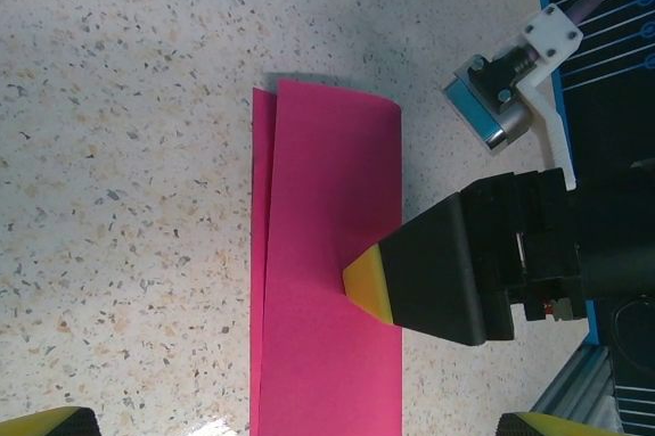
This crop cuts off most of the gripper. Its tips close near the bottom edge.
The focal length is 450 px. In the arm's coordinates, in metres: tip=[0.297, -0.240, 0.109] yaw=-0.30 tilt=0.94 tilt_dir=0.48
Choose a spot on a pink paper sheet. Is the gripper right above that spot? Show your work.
Pink paper sheet: pixel (327, 387)
Spot straight below the gripper: (112, 384)
Gap right in the image ≈ 0.110 m
Gap up in the image ≈ -0.010 m
Image right, in the arm's axes = (cos(yaw), sin(yaw)) = (cos(-0.30), sin(-0.30)) = (0.955, -0.296)
Image up, in the arm's axes = (-sin(yaw), cos(yaw)) = (0.296, 0.955)
Move = gap right × image right + gap up × image up = 0.110 × (0.955, -0.296) + (-0.010) × (0.296, 0.955) = (0.102, -0.042) m
Goal = tip + move = (0.297, -0.240) + (0.102, -0.042) = (0.399, -0.282) m
Distance to move = √(0.102² + (-0.042)²) = 0.110 m
Lined up (within 0.02 m)? 0.110 ≥ 0.02, so no
